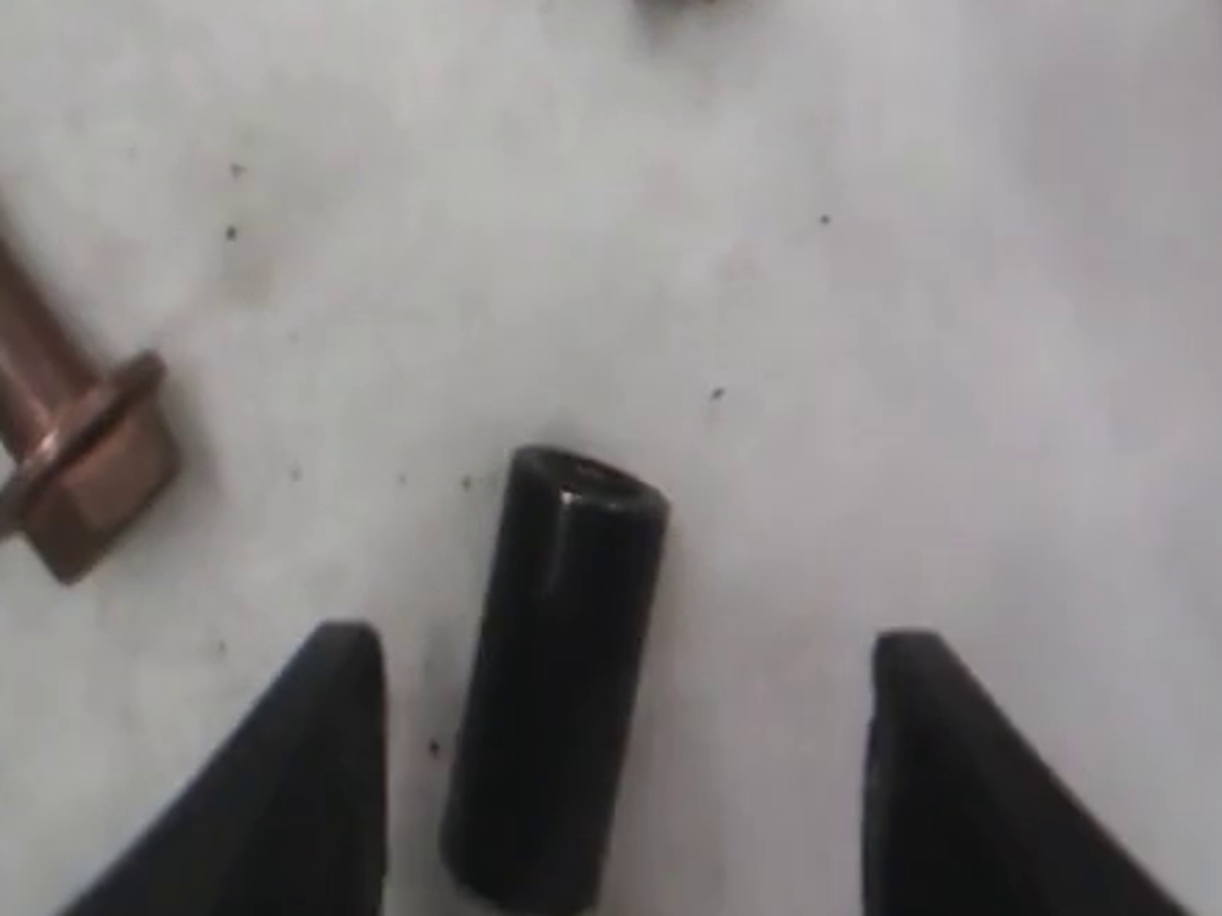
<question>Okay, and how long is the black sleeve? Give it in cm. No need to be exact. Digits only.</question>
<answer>4</answer>
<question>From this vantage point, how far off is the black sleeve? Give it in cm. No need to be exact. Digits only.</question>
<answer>13</answer>
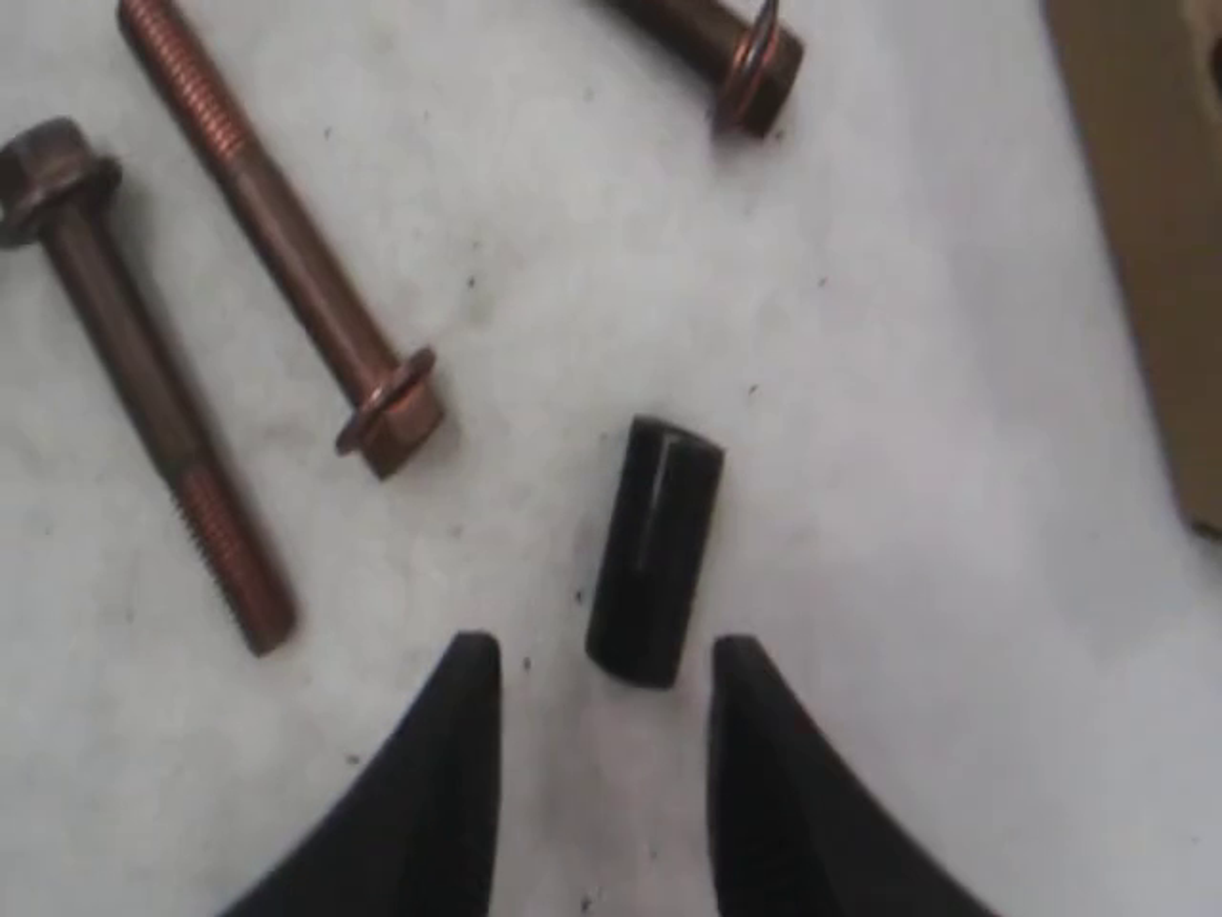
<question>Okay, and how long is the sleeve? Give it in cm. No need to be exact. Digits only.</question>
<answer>4</answer>
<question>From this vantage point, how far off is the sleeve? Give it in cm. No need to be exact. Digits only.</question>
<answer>15</answer>
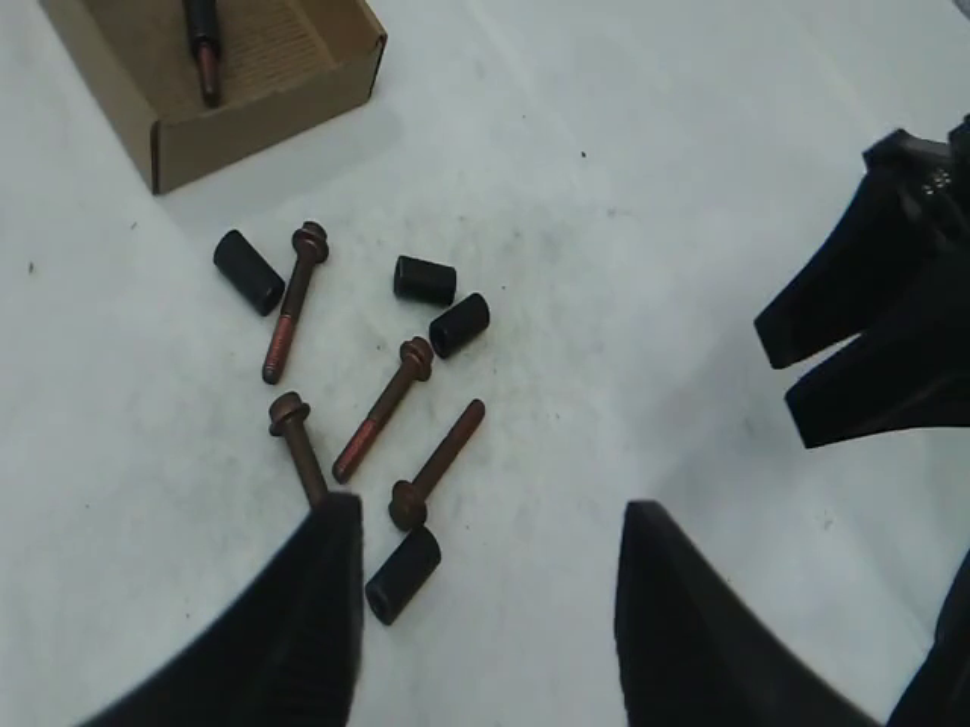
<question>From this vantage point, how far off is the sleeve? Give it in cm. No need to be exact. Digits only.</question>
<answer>28</answer>
